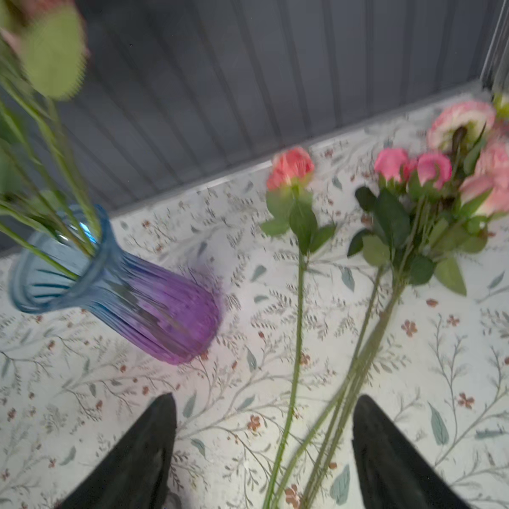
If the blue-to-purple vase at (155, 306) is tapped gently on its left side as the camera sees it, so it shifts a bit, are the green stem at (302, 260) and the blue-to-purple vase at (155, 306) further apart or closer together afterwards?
closer together
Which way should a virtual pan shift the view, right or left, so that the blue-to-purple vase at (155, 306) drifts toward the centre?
left
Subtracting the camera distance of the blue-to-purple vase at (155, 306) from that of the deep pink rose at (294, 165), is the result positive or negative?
positive
